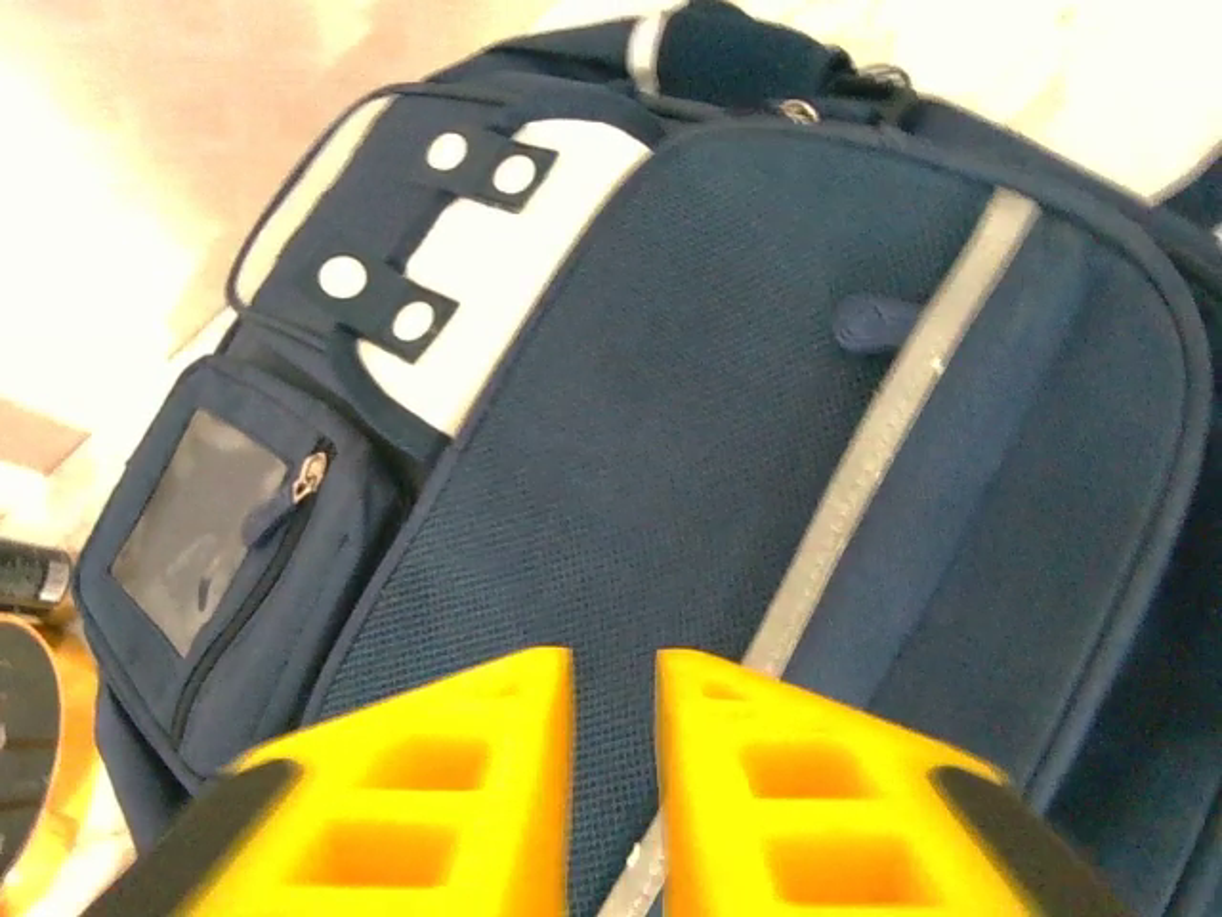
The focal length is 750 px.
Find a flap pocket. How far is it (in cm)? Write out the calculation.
Position in the image: (231, 549)
Endpoints: (141, 729), (309, 398)
Size in the image = √((309 − 141)² + (729 − 398)²) = 371 px
Physical size ≈ 12.9 cm
Distance from the camera = focal length × physical size ÷ size in the image = 750 × 12.9 ÷ 371 = 26.1 cm
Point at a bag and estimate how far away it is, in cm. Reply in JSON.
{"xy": [736, 352], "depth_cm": 18.4}
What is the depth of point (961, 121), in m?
0.236
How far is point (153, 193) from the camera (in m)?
0.373
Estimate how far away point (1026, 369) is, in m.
0.156
